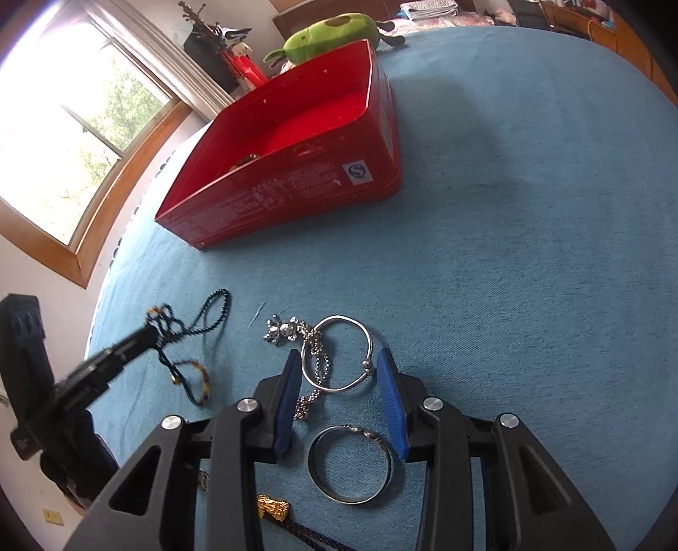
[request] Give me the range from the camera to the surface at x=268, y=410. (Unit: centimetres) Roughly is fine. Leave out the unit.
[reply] 8
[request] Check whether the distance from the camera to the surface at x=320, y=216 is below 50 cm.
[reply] yes
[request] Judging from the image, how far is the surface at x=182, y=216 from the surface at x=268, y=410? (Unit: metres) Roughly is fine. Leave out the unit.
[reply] 0.22
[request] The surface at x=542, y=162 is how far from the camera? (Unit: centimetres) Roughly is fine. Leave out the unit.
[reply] 13
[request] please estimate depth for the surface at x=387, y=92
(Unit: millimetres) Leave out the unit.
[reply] 198
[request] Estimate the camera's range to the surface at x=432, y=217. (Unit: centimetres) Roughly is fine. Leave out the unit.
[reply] 15
